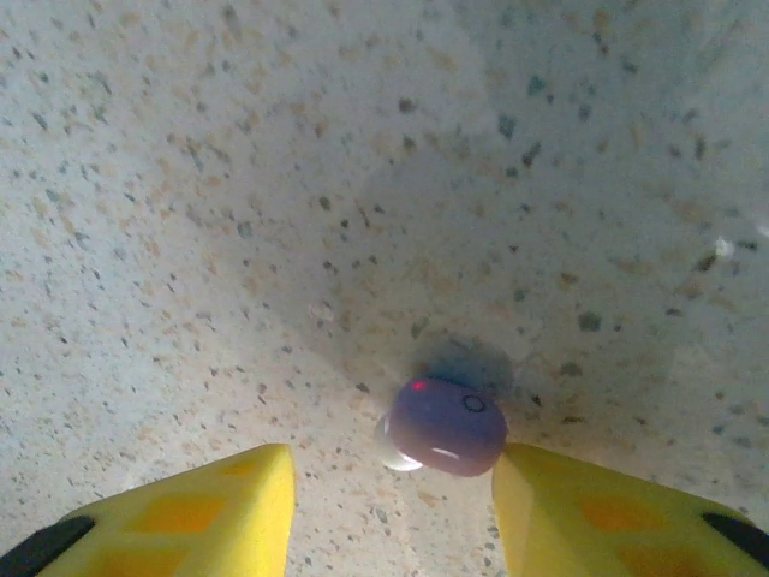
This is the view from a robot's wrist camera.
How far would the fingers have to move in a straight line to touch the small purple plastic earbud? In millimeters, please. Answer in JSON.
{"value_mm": 17}

